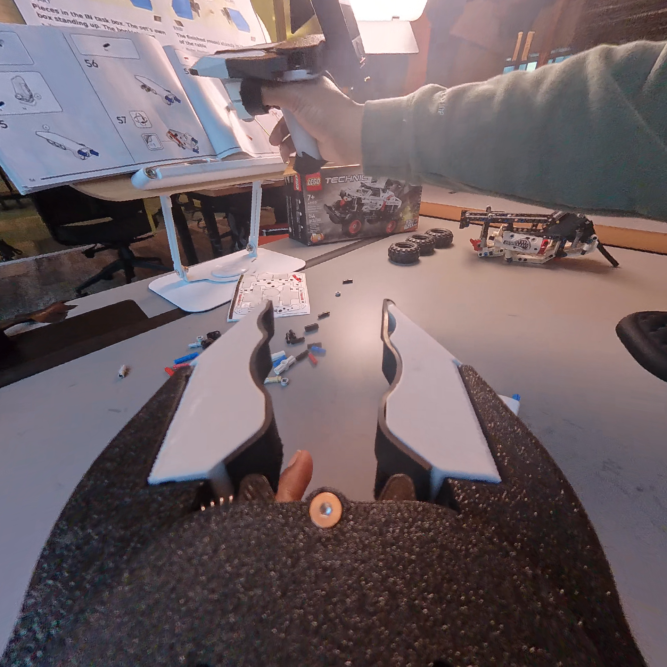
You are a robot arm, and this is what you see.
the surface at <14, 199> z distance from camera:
3917 mm
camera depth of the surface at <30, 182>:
252 mm
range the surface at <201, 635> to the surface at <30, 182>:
377 mm
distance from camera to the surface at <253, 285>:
423 mm
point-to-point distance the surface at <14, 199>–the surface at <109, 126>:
5821 mm
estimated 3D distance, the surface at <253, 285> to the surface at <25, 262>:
3576 mm
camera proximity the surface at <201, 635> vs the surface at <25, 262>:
the surface at <201, 635>
